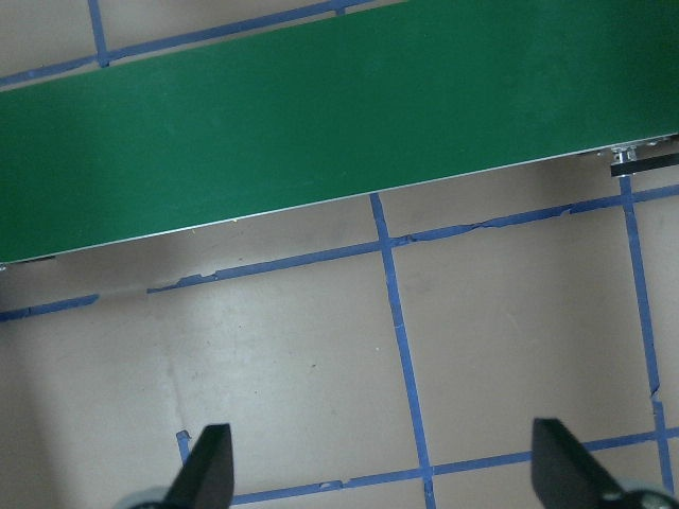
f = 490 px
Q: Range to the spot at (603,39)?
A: Around 405 millimeters.
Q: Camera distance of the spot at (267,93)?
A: Depth: 427 millimeters.
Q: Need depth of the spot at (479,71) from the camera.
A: It's roughly 413 millimeters from the lens.
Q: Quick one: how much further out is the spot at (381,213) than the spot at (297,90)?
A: It's 67 millimeters farther away.
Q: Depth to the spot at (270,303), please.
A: Depth: 506 millimeters.
